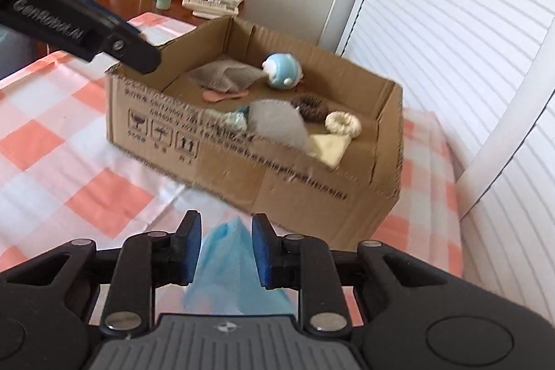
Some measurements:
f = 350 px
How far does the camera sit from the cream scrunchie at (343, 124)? I'd say 41.0 cm.
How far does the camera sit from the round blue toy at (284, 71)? I'd say 42.1 cm.
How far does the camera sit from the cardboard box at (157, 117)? I'd say 27.8 cm.
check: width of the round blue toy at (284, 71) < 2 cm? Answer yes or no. no
